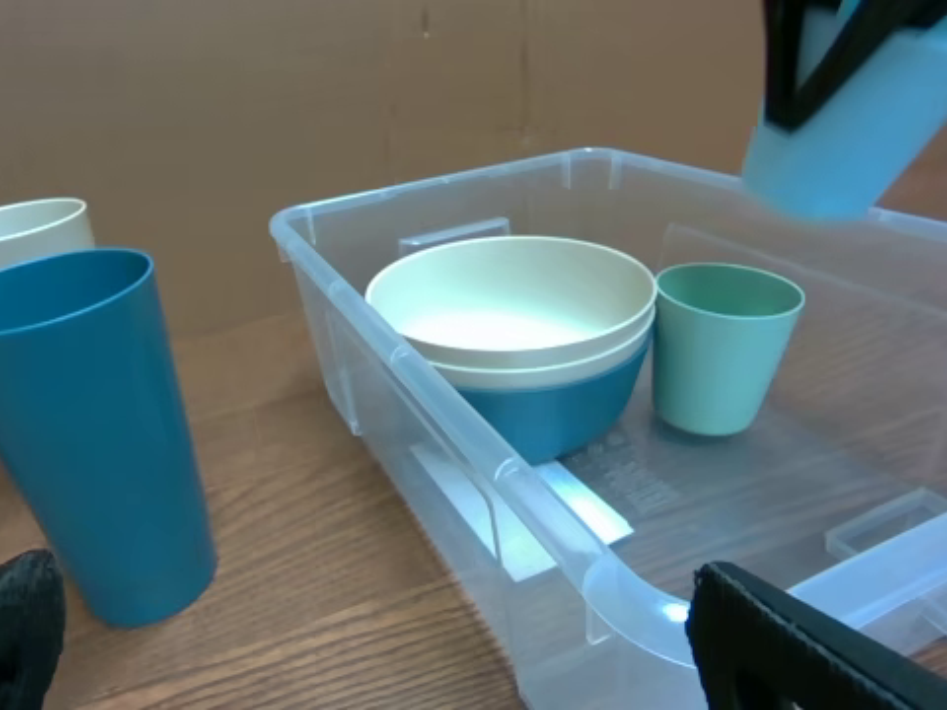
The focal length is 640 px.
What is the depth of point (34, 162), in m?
0.50
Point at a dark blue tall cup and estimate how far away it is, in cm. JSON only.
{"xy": [48, 334], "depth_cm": 22.9}
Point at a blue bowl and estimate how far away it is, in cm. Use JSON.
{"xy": [547, 421], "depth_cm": 34.0}
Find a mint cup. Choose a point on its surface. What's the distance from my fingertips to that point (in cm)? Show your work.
Where the fingertips would meet: at (375, 584), depth ≈ 9.5 cm
Mint cup: at (705, 338), depth ≈ 34.2 cm
Forward = object depth - fingertip depth = 34.2 - 9.5 = 24.7 cm
Right of the fingertips ≈ 17.4 cm
Down from the fingertips ≈ -4.4 cm
Straight-line distance = sqrt(forward^2 + right^2 + down^2) = sqrt(24.7^2 + 17.4^2 + (-4.4)^2) = 30.5 cm
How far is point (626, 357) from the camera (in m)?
0.34
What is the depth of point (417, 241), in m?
0.48
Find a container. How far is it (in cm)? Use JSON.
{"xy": [849, 499], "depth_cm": 33.1}
